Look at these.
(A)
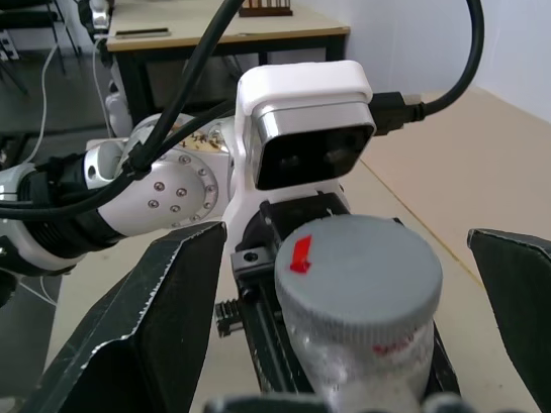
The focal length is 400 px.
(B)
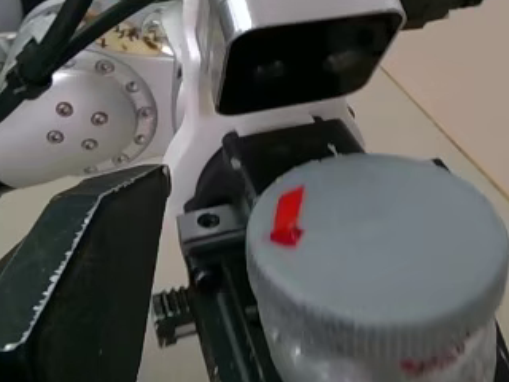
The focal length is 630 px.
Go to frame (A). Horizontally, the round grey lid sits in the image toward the right.
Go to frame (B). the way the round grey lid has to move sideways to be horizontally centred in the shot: left.
